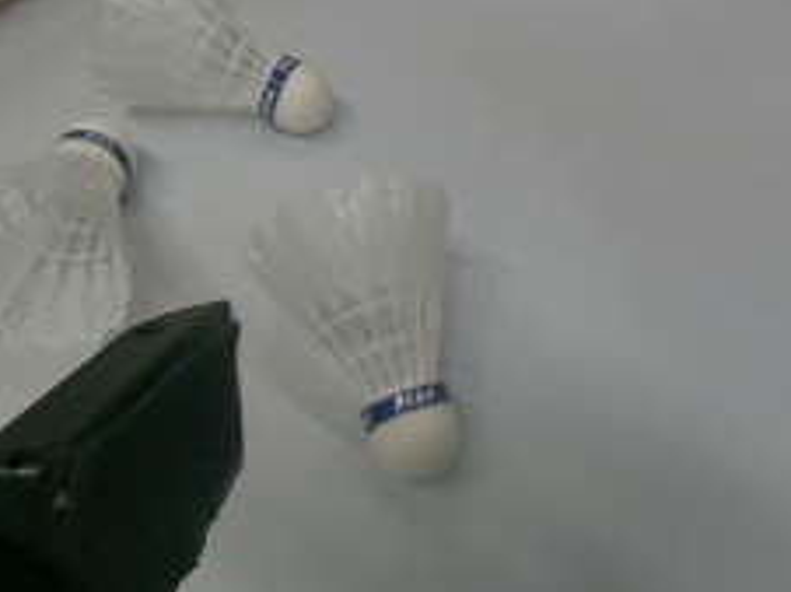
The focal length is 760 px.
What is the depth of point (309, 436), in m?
0.230
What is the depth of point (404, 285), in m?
0.216
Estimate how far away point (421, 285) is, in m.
0.219
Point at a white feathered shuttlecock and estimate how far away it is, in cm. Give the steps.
Position in the image: (8, 239)
Edge pixels: (0, 169), (78, 341)
Size in pixels = sqrt((78 - 0)^2 + (341 - 169)^2) = 189 px
Physical size ≈ 5.7 cm
Distance from the camera = focal length * physical size / size in pixels = 760 * 5.7 / 189 = 22.9 cm
